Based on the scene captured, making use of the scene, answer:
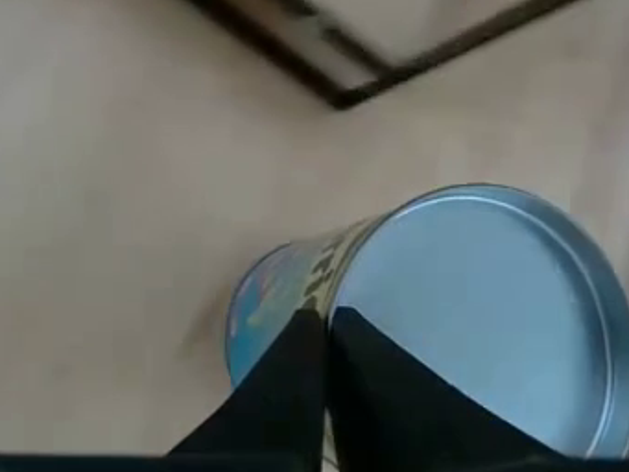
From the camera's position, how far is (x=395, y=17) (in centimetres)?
20.3

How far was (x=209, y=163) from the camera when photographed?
0.21 metres

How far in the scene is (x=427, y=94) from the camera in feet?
0.87

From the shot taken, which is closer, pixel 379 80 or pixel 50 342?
pixel 50 342

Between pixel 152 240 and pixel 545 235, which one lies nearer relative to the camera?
pixel 545 235

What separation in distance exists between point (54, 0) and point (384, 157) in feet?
0.45

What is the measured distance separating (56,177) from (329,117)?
0.351 feet

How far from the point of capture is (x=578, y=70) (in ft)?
1.02

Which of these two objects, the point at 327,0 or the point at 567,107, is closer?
the point at 327,0

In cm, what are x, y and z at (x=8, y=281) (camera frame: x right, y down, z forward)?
(-9.7, 1.4, 18.1)

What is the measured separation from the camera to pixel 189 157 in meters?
0.21

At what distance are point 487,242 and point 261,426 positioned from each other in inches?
3.34

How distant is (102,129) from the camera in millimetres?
198

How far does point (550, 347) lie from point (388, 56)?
0.11 metres

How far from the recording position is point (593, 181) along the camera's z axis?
1.026 ft

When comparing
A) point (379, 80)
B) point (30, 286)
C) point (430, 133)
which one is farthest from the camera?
point (430, 133)

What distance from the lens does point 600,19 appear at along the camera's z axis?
0.32 metres

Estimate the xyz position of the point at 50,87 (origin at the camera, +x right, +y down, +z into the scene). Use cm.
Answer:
(-8.7, -4.9, 19.0)

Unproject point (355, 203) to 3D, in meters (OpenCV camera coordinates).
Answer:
(0.016, -0.013, 0.243)

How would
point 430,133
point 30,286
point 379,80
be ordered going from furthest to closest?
point 430,133 → point 379,80 → point 30,286

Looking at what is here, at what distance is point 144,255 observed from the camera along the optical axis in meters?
0.20

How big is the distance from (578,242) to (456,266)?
31mm

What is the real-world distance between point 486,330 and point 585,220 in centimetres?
20.3
